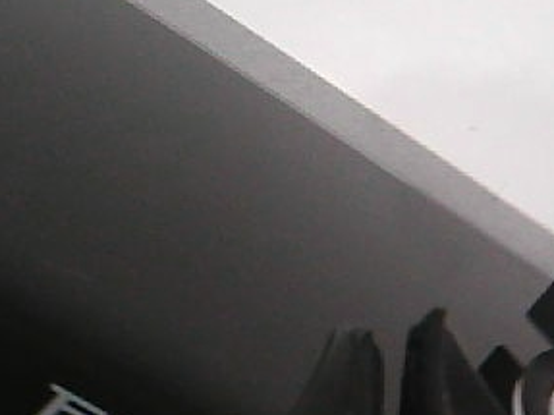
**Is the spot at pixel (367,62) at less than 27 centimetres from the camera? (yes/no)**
No

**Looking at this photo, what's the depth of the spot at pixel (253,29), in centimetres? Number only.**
54

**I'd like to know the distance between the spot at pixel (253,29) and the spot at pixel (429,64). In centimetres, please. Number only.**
10

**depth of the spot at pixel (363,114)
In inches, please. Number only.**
21

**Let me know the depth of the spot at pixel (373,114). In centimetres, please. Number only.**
55

